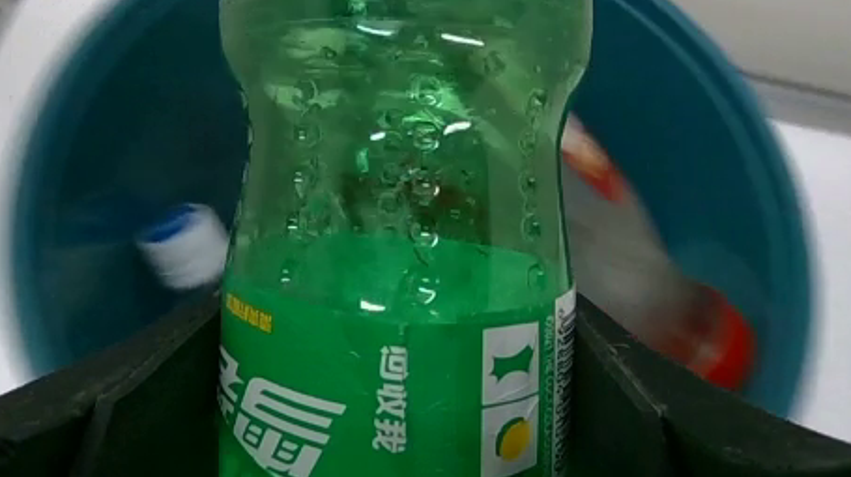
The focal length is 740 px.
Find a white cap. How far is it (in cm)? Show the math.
Location: (182, 247)
Opposite edges: (153, 273), (223, 226)
Apparent span = √((223 - 153)² + (273 - 226)²) = 84 px
True span ≈ 3.5 cm
Depth = focal length × true span / apparent span = 740 × 3.5 / 84 = 30.8 cm
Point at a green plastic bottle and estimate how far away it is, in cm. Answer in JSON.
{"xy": [403, 236], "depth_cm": 11.0}
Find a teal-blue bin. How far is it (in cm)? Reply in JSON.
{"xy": [756, 216], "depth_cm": 25.3}
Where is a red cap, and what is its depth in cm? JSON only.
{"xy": [719, 337], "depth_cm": 24.4}
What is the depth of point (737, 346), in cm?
23.8
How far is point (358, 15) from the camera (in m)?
0.115
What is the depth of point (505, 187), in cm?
11.8
